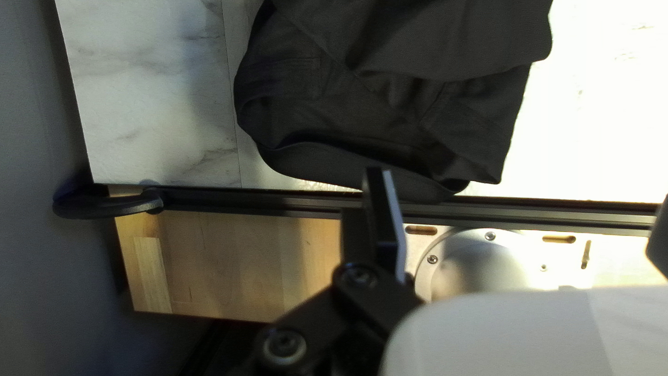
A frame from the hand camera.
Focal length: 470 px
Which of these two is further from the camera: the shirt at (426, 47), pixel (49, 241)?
pixel (49, 241)
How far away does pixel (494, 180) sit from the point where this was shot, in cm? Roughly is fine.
about 36 cm
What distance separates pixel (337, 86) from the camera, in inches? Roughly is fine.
about 15 in
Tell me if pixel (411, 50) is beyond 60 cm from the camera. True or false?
false
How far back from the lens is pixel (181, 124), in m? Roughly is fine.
about 0.44 m
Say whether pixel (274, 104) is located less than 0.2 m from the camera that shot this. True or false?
false
